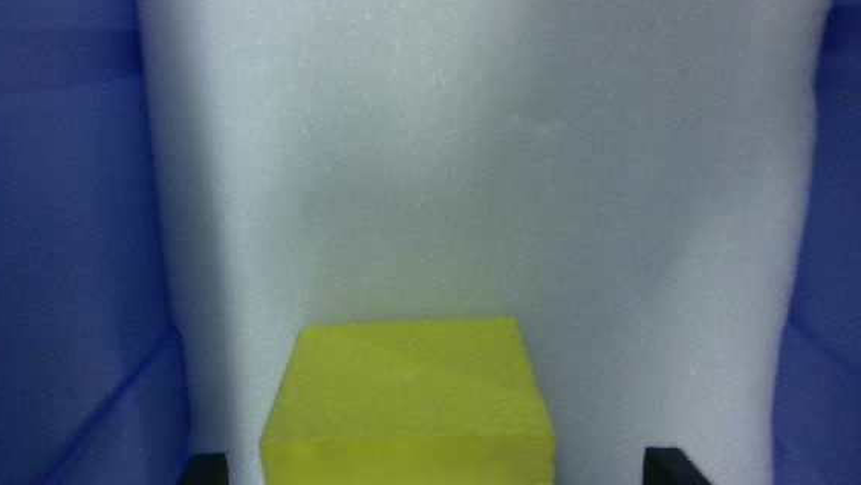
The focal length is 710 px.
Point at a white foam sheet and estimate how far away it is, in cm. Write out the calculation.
Pixel: (496, 92)
Endpoints: (162, 214), (802, 214)
Size in the image = 802 - 162 = 640 px
True size ≈ 16.7 cm
Depth = focal length * true size / size in the image = 710 * 16.7 / 640 = 18.5 cm
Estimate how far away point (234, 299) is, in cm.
19.5
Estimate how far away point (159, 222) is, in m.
0.193
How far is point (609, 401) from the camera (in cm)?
19.5
